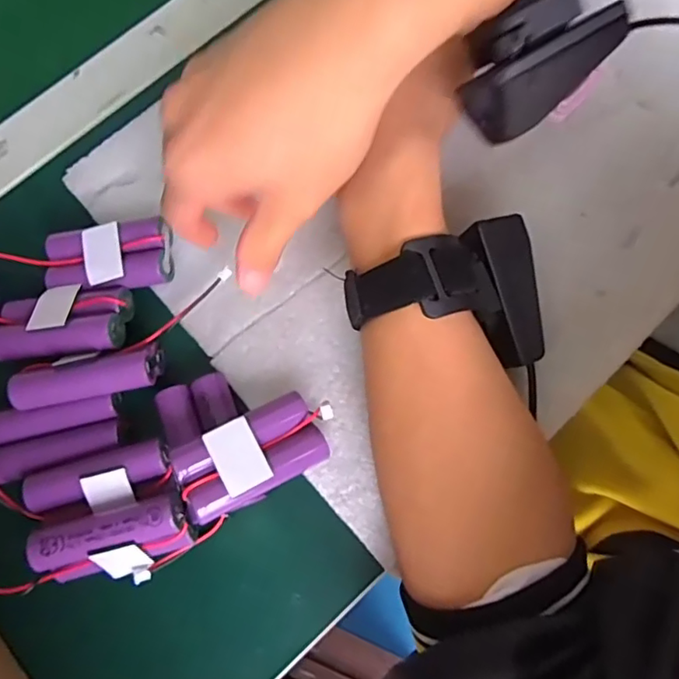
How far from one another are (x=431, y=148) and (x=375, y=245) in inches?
1.97

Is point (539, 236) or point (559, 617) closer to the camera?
point (559, 617)

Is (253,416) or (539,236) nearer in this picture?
(253,416)

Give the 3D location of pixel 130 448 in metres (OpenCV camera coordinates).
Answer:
(-0.100, 0.052, 0.267)

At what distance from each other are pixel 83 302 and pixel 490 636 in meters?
0.237

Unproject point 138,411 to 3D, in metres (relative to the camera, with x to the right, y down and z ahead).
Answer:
(-0.104, 0.037, 0.291)

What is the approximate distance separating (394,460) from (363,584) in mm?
79

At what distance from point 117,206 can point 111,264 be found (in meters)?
0.046

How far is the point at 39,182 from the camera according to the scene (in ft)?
1.054

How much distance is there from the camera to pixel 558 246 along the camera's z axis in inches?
11.90

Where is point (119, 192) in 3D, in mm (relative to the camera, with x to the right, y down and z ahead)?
(-125, -83, 315)

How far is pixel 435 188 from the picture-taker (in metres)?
0.243

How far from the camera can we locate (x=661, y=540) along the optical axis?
37.4 centimetres

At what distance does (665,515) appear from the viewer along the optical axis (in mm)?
370

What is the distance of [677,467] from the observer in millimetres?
377

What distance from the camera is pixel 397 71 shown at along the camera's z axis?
0.609 ft

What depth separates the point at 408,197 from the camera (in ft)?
0.781

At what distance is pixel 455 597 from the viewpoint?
8.49 inches

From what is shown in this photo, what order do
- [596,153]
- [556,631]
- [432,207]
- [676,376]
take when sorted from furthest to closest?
[676,376] → [596,153] → [432,207] → [556,631]

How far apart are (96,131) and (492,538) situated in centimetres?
30.7

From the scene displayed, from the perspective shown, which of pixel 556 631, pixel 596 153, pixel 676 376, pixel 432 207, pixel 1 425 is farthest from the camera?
pixel 676 376
